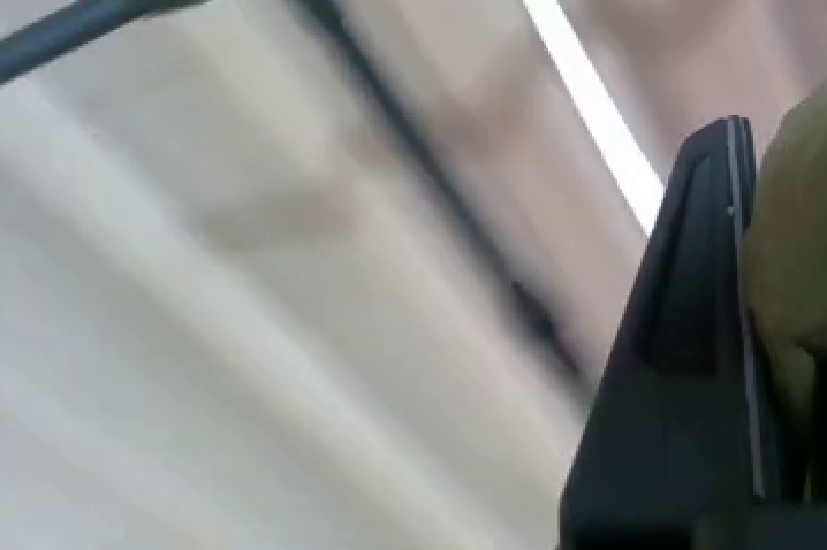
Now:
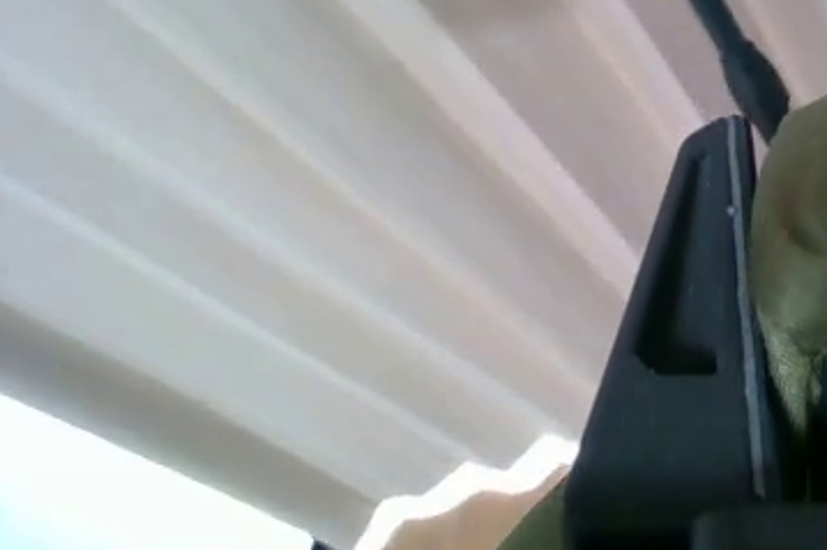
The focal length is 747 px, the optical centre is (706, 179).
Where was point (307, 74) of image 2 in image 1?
[50, 310]
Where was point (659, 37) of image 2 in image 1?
[452, 250]
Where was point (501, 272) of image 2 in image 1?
[280, 504]
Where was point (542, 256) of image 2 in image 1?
[329, 481]
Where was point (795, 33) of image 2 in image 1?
[583, 239]
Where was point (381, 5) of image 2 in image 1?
[148, 234]
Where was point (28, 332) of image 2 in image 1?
out of view
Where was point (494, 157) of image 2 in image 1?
[274, 380]
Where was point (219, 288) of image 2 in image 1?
out of view
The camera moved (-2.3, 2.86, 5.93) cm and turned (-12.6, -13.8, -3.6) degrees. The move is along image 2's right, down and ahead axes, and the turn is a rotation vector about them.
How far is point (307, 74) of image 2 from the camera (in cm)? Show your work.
Same point in image 1: (50, 310)
Lens distortion: too large to triangulate
Estimated depth ≈ 72.5 cm
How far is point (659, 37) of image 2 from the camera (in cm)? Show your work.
Same point in image 1: (452, 250)
Lens distortion: small
Without the rotation = (452, 250) rotated by (12.6, 13.8, 3.6) degrees = (642, 75)
Parallax in y = 75 − 37 = 38 px
Pixels from centre = 75 − 179 = -104 px
Depth = (focal length × move down − pixels from centre × move ahead) / parallax = (747 × 2.86 − (-104) × 5.93) / 38 = (2136.42 − (-616.72)) / 38 = 2753.14 / 38 = 72.5 cm
